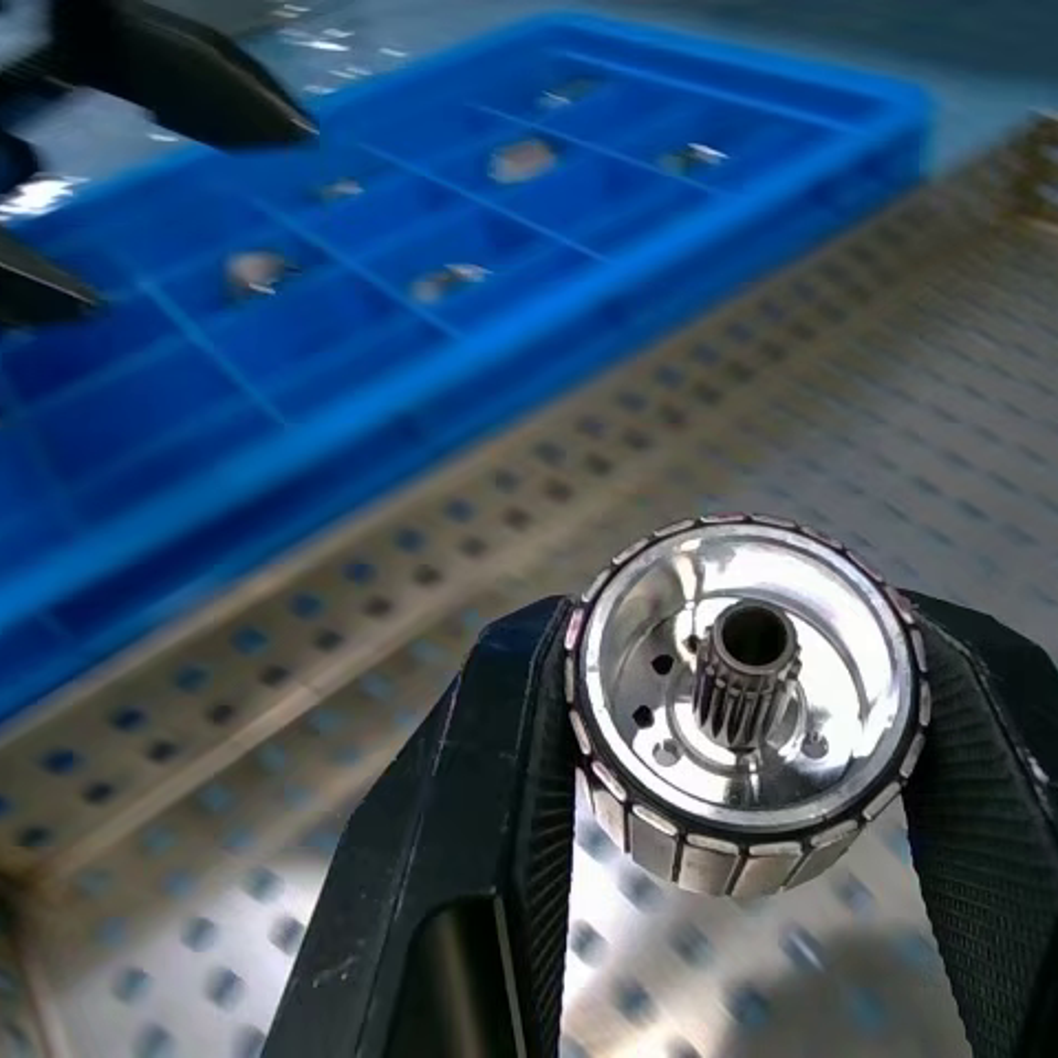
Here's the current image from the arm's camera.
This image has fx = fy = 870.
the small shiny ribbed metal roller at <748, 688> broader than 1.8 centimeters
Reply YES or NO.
YES

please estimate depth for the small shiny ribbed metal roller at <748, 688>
About 7.7 centimeters.

